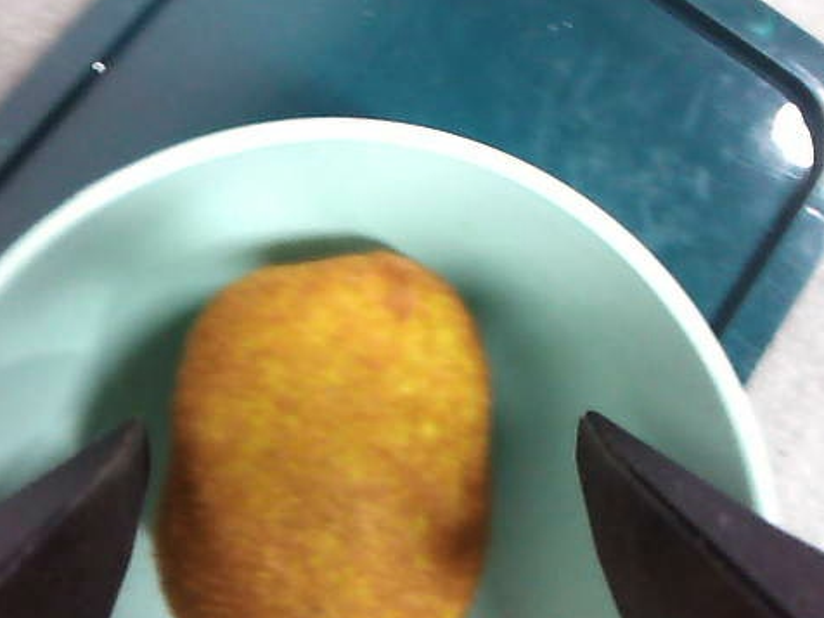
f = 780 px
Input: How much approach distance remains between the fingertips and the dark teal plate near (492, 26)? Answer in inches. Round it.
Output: 3 inches
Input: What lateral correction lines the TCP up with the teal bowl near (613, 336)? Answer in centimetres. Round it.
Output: right: 4 centimetres
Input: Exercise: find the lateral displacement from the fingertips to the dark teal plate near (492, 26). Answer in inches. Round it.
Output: right: 1 inch
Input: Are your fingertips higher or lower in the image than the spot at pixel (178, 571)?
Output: higher
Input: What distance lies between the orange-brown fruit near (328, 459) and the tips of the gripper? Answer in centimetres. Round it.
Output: 1 centimetre
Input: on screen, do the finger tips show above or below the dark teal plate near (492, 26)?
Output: below
